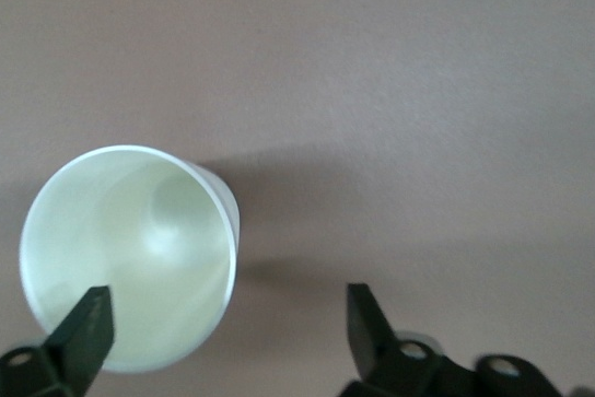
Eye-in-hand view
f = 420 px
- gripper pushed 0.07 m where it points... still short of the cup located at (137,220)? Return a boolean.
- false
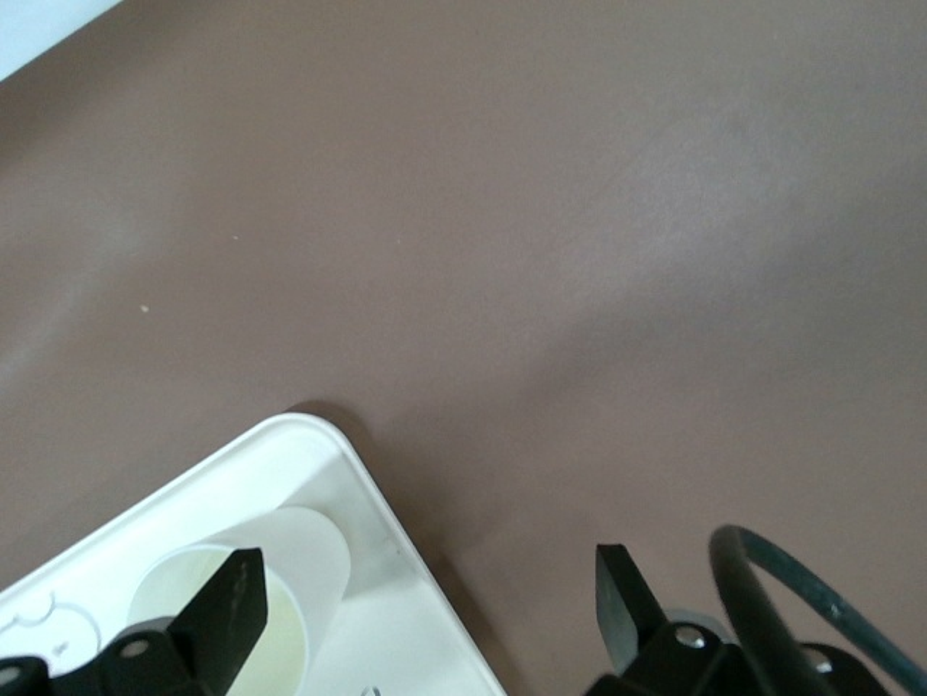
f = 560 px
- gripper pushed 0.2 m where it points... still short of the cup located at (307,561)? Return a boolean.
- false
